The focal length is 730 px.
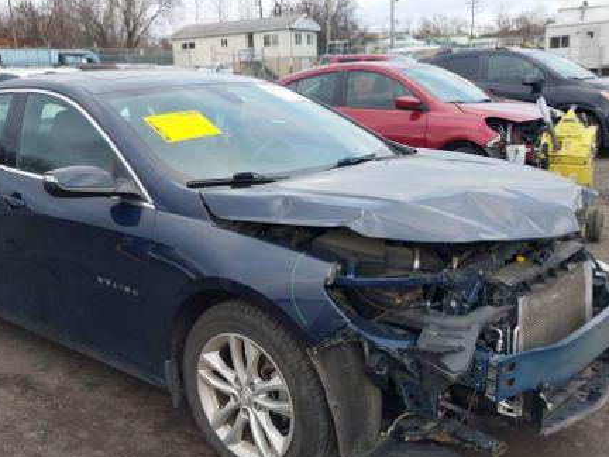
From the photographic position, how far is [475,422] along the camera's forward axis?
2992 millimetres

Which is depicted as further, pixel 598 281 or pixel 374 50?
pixel 374 50

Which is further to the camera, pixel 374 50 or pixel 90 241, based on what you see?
pixel 374 50

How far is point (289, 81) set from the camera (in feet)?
31.5

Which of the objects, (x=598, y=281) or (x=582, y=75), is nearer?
(x=598, y=281)

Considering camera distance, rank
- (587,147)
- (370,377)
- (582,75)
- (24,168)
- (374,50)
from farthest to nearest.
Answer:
1. (374,50)
2. (582,75)
3. (587,147)
4. (24,168)
5. (370,377)

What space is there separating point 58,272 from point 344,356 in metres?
1.76

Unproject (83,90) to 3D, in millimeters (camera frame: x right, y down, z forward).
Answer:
(-1162, -724, 3805)

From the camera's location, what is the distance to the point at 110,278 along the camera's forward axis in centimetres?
343

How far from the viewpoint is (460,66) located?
12.6 m

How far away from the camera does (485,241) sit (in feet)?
9.21

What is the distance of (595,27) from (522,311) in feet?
109

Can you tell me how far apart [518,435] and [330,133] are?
188 centimetres

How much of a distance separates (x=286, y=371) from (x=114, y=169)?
1331 mm

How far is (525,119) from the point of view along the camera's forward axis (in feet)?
26.4

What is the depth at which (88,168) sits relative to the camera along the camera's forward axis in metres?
3.26

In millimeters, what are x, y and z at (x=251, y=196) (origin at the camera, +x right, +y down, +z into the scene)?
(-219, -130, 3005)

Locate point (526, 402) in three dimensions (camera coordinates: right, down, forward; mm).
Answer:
(846, 667, 2830)

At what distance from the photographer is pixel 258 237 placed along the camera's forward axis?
295 centimetres

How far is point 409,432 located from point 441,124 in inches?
228

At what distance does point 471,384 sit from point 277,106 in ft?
7.11

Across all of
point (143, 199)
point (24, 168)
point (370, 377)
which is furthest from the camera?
point (24, 168)

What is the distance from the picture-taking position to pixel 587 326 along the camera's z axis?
3.10 metres
